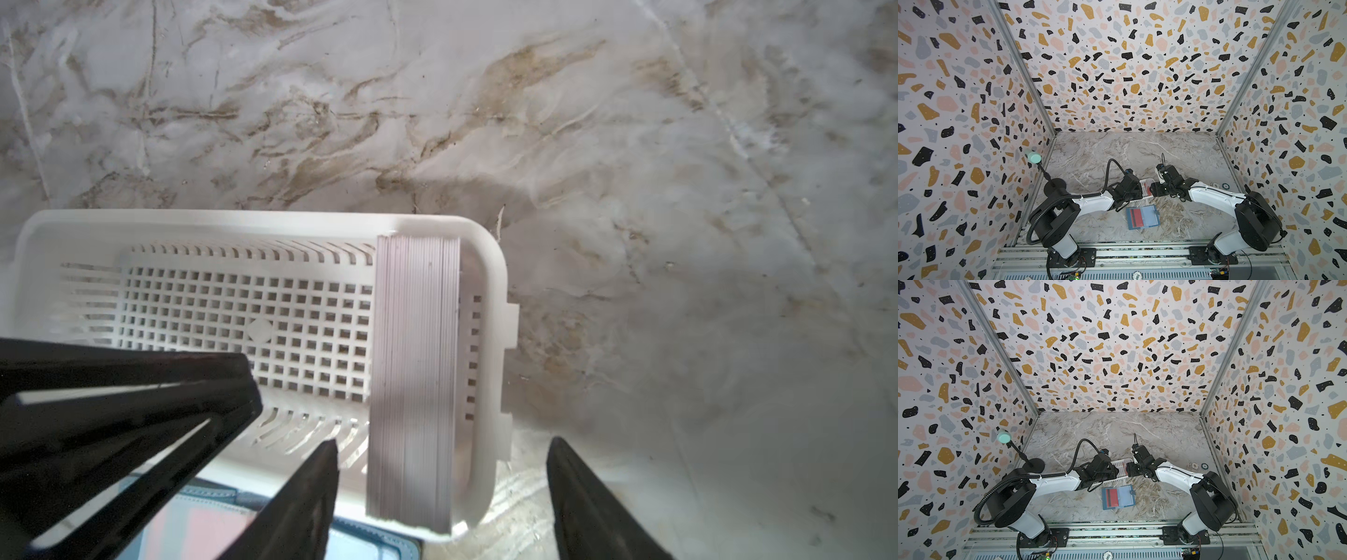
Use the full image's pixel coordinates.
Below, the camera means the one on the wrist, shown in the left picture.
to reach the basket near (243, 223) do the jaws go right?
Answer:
Nope.
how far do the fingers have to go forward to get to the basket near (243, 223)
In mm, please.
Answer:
73mm.
